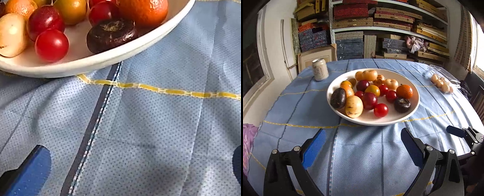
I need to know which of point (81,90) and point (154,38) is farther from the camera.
point (81,90)

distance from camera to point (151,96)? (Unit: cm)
16.9 centimetres

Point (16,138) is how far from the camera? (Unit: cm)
16.7 centimetres

